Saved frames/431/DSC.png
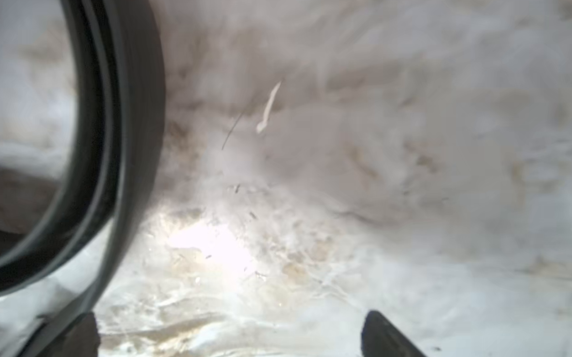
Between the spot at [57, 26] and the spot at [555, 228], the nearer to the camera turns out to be the spot at [57, 26].
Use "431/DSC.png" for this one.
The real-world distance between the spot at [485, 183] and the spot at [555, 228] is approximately 32 millimetres.
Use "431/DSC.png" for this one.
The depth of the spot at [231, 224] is 126 millimetres.
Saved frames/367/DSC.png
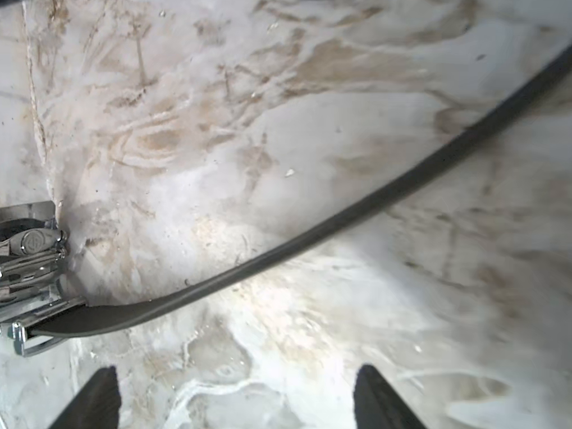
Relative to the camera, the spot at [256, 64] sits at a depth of 161 millimetres.
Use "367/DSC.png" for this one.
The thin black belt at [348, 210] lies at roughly 152 millimetres from the camera.
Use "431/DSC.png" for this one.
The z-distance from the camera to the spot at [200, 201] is 122 millimetres.
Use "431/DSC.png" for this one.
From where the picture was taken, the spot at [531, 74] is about 115 millimetres away.
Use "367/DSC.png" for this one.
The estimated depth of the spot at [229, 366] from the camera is 181 millimetres.
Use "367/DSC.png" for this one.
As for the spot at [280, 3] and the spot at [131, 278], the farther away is the spot at [131, 278].
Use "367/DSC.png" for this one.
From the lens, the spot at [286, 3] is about 153 millimetres away.
